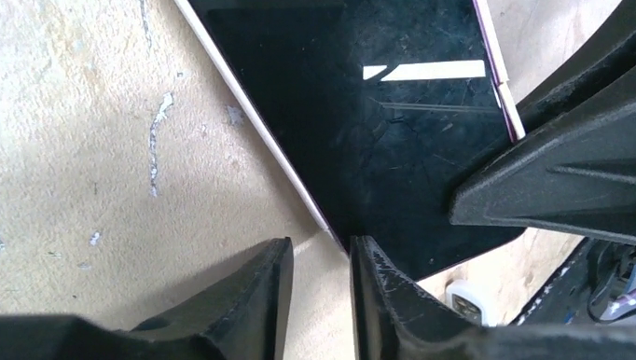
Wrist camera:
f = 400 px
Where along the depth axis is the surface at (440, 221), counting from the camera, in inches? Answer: About 5.8 in.
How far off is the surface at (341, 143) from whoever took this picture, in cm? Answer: About 12.8 cm.
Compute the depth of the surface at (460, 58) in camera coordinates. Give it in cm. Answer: About 11.7 cm.
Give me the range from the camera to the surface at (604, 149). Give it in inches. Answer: About 5.0 in.
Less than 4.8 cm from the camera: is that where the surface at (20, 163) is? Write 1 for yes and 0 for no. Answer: 0
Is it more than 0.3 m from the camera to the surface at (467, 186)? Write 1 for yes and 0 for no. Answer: 0
